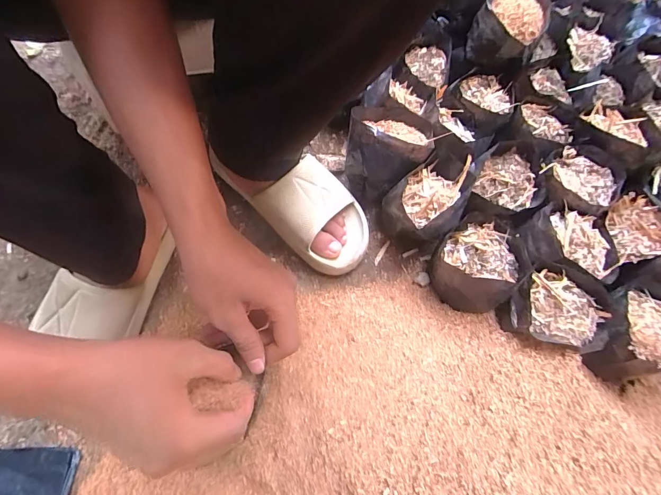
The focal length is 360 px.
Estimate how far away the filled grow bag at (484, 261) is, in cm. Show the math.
Endpoints: (475, 212), (475, 313)
True size ≈ 12.6 cm
Apparent size = 313 - 212 = 101 px
Distance = focal length × true size / apparent size = 360 × 12.6 / 101 = 44.9 cm
